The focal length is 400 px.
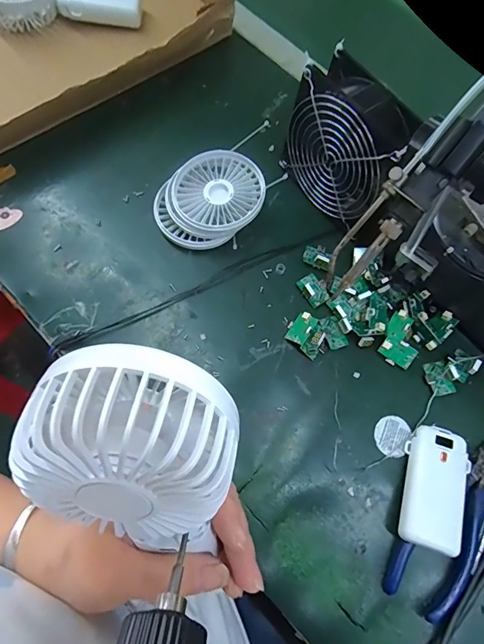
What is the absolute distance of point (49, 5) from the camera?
0.464 m

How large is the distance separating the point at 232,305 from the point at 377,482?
20.2 cm

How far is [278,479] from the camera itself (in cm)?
33.0

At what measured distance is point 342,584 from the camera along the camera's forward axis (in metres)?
0.310

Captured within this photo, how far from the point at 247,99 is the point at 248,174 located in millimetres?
143

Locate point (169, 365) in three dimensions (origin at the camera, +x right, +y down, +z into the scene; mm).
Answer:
(-28, 17, 152)

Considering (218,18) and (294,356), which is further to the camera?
(218,18)

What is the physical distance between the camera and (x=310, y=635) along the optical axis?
0.299 meters

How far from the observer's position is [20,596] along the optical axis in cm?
21.4

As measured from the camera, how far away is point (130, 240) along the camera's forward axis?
40.0cm

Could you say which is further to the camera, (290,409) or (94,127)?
(94,127)

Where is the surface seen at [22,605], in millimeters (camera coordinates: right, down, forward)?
(-117, 151, 211)

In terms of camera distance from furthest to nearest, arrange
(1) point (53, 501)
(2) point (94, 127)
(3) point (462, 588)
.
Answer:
(2) point (94, 127), (3) point (462, 588), (1) point (53, 501)

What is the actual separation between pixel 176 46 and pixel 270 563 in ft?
1.714

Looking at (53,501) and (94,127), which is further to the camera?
(94,127)

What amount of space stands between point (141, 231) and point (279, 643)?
442 millimetres

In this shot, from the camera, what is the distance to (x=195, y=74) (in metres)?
0.480

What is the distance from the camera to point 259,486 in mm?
329

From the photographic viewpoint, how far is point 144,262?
39.3cm

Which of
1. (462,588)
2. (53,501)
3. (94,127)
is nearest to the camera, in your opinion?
(53,501)

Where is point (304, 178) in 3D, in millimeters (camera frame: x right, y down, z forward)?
(63, -146, 404)

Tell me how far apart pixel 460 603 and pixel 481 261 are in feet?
0.886

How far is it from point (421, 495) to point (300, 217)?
0.283 meters
